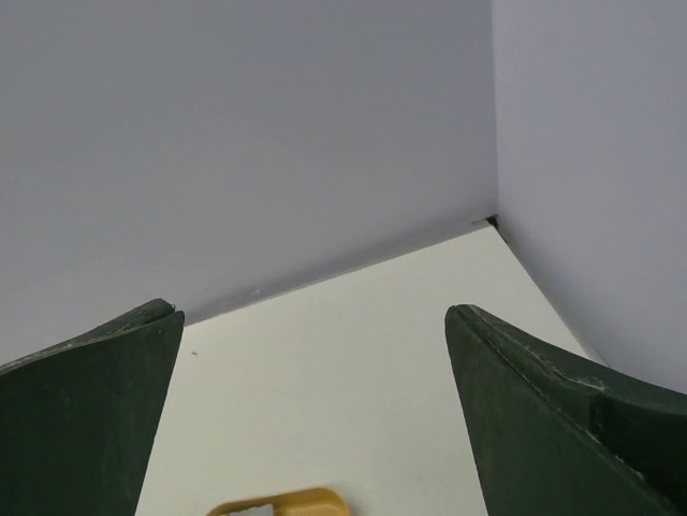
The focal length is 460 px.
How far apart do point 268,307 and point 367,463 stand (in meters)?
0.334

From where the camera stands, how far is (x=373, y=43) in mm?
625

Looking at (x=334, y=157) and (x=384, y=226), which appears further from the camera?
(x=384, y=226)

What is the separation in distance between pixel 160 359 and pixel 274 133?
0.584 m

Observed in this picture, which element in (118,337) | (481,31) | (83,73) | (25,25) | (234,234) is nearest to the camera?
(118,337)

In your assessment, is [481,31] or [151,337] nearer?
[151,337]

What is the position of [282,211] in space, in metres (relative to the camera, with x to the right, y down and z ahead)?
(-0.101, -0.077, 0.762)

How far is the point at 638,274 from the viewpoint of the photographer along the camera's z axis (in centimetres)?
53.5

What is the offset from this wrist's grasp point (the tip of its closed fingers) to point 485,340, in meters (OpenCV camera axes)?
(0.046, 0.003, -0.033)

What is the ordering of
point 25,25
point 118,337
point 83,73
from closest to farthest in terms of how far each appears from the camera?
point 118,337, point 25,25, point 83,73

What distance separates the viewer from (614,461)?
0.068 m

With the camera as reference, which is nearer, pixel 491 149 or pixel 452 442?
pixel 452 442

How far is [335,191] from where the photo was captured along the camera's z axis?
0.762 metres

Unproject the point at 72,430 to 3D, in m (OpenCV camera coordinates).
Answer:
(-0.050, 0.032, 0.083)

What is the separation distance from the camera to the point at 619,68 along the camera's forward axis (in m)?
0.458

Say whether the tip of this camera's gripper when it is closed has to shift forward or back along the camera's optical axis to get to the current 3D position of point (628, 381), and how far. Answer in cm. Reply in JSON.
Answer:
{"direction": "back", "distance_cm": 6.1}

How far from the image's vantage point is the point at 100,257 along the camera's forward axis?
73.3 centimetres

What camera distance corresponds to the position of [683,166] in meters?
0.425

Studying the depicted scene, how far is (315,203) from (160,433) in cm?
43.4

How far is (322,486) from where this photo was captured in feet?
1.921

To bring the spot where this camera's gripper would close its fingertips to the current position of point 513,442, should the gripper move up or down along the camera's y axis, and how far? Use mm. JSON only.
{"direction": "down", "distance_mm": 22}

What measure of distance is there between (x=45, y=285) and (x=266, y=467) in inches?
18.78

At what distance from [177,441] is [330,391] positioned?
24.1cm

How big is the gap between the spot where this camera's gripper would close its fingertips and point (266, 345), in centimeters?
64.1

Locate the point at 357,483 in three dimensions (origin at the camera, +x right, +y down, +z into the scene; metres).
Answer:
(0.017, 0.281, 0.578)

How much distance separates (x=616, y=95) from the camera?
0.474 m

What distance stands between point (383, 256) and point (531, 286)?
25.8cm
